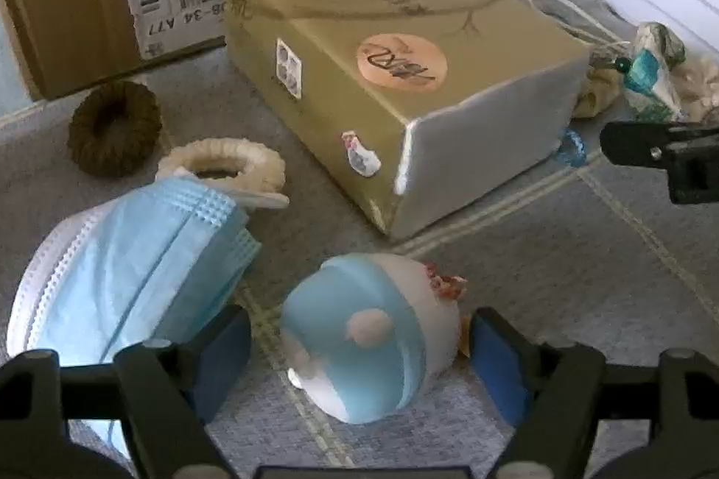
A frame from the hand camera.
Question: Left or right: in which direction does the brown scrunchie seen at (113, 136) need to move to be horizontally centred, with the camera kept still? Return JSON.
Answer: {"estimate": "right"}

Question: What 3D move in camera directions (left/right, up/down, forward/back) takes the cream scrunchie seen at (256, 169) to the position of the brown scrunchie seen at (113, 136)? Use meters. Count right and up and forward as positive. Return JSON.
Answer: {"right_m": -0.066, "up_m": 0.015, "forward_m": 0.015}

Question: Given a maximum jaw aperture of 0.1 m, is the round blue-and-white plush toy seen at (367, 329) narrow enough to be grasped between the jaws? Return JSON.
Answer: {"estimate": true}

Question: The cream scrunchie seen at (256, 169) is fixed. To meet it, should the round blue-and-white plush toy seen at (367, 329) go farther from the camera or closer to the camera? Reply with one of those two words. Return JSON.
Answer: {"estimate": "farther"}

Question: Getting the round blue-and-white plush toy seen at (367, 329) to the cream scrunchie seen at (256, 169) means moving it which way on screen, right or left? Return JSON.
Answer: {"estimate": "left"}

Question: To place the cream scrunchie seen at (256, 169) at the round blue-and-white plush toy seen at (367, 329), would a person move it down or up in the picture? Return JSON.
Answer: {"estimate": "down"}

